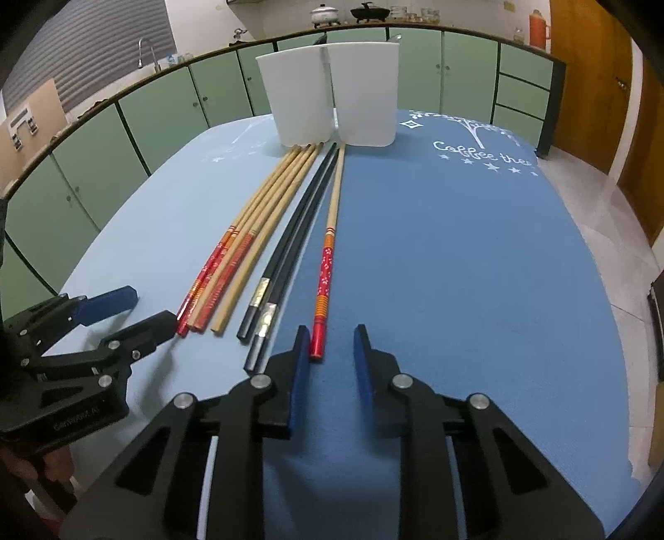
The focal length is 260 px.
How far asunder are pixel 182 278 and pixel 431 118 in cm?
38.5

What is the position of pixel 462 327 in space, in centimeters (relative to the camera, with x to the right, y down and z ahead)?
(7.0, 3.0, 12.3)

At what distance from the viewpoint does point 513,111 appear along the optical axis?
1.094m

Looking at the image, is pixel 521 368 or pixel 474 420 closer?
pixel 474 420

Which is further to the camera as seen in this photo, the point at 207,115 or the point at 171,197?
the point at 207,115

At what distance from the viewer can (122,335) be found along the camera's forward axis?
3.78 inches

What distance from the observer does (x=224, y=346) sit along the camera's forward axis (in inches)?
5.22

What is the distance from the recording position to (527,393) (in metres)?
0.093

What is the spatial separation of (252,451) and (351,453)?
64 mm

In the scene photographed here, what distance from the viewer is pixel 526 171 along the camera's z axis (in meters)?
0.214

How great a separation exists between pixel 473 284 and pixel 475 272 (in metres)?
0.010

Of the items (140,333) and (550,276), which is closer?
(140,333)

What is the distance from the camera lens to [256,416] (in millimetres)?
63

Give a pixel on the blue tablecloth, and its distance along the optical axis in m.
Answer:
(477,258), 0.151 m

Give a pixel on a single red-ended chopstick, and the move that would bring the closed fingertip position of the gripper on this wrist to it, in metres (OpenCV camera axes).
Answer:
(330, 258), offset (-0.003, -0.045, 0.031)

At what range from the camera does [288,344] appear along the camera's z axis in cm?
13.0

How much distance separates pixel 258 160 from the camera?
0.892ft

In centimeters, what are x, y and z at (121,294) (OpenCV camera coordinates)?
(-16.2, 1.8, 14.4)

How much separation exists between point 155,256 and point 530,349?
0.964ft
